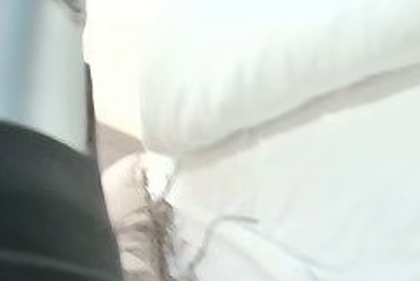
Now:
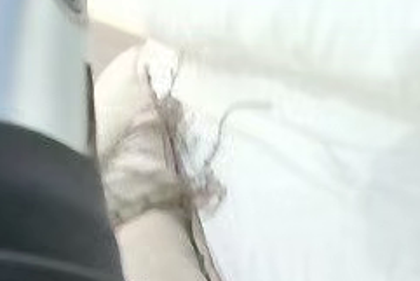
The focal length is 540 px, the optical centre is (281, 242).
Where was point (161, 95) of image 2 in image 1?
[155, 197]
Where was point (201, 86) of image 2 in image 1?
[194, 194]
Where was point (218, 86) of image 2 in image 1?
[210, 196]
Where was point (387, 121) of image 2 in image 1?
[360, 245]
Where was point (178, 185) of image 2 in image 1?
out of view
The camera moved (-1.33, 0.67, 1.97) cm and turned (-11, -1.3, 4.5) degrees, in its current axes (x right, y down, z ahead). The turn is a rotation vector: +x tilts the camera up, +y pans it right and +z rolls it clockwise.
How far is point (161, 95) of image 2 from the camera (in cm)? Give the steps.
Same point in image 1: (155, 197)
Lens distortion: small
With the camera's turn undone = (155, 197) rotated by (11, 1.3, -4.5) degrees = (157, 100)
Shift in y = 100 - 95 = 5 px, too small to triangulate
Estimated depth ≈ 126.3 cm
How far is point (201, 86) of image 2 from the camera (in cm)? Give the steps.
Same point in image 1: (194, 194)
Lens distortion: small
With the camera's turn undone = (194, 194) rotated by (11, 1.3, -4.5) degrees = (196, 94)
Shift in y = 94 - 86 = 8 px, too small to triangulate
Estimated depth ≈ 103.7 cm
